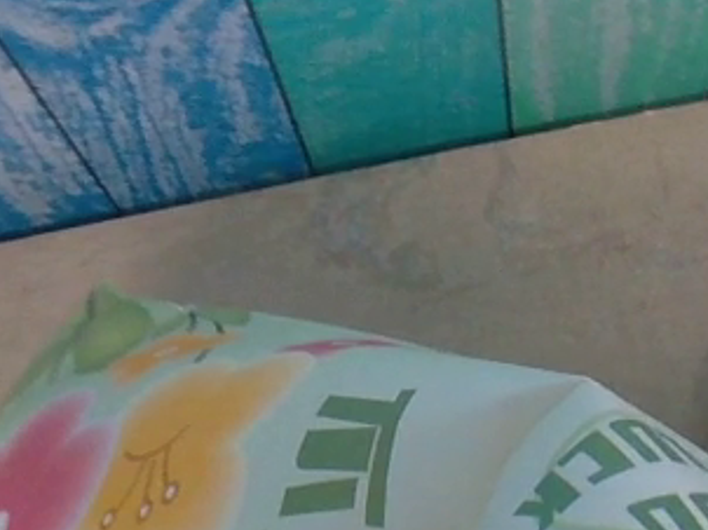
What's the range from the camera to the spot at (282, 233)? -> 40.8 centimetres
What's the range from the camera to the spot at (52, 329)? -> 40.6 centimetres
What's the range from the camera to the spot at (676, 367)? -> 33.8 centimetres
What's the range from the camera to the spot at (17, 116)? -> 40.4 centimetres
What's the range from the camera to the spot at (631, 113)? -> 42.7 centimetres
